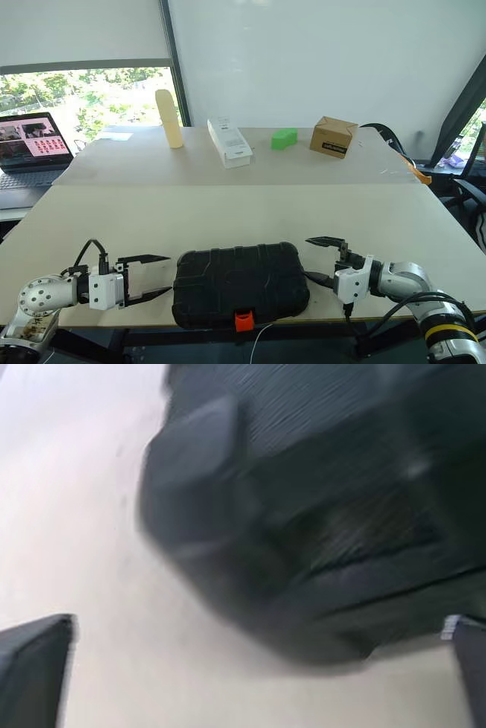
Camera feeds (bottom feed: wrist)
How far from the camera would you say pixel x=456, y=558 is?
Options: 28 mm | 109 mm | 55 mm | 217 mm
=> 109 mm
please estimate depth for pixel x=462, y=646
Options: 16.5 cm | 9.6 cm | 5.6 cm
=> 9.6 cm
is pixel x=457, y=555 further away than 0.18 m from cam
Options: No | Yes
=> No
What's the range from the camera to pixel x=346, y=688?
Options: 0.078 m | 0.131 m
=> 0.131 m
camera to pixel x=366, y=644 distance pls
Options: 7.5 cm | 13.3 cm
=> 13.3 cm
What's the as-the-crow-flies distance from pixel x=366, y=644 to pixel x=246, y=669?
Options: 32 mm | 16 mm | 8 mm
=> 32 mm
